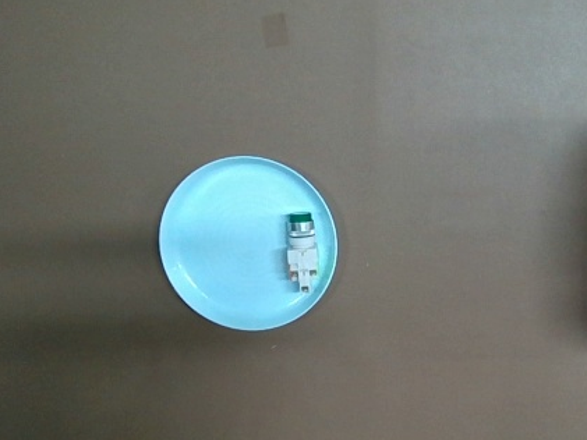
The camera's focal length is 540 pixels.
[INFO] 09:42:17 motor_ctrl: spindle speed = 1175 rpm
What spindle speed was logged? The logged spindle speed was 1175 rpm.
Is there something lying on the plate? Yes, there is an object lying on the plate.
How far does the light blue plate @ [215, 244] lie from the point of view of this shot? 58.4 cm, roughly.
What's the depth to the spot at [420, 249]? Roughly 56.6 cm.
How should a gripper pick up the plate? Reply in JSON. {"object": "plate", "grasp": "pinch the rim", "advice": "keep it level so nothing slides off"}
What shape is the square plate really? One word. Round
